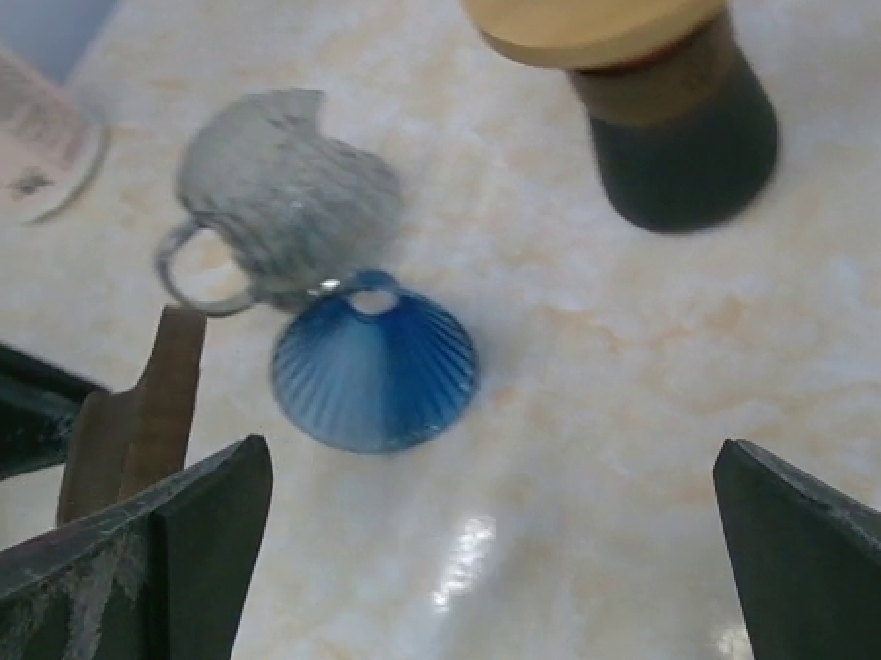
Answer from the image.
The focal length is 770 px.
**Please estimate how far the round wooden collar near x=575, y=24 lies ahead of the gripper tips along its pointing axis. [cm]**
About 16.9 centimetres.

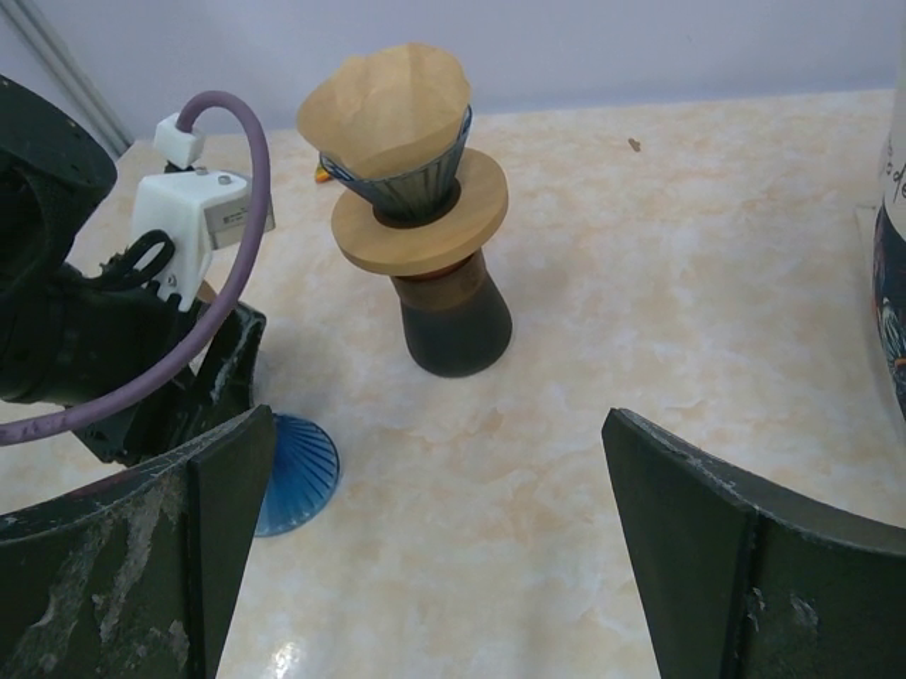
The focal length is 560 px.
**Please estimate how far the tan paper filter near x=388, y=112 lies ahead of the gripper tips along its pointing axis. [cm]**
About 21.9 centimetres.

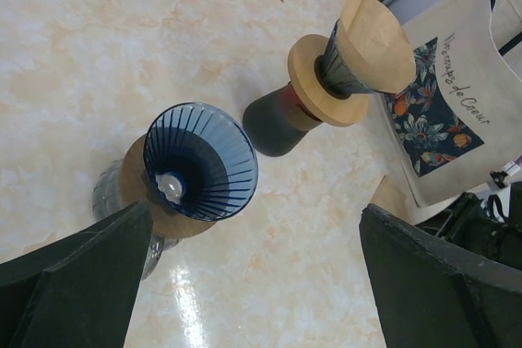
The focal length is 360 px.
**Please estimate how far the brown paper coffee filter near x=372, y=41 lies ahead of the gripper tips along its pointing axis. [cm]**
About 25.8 centimetres.

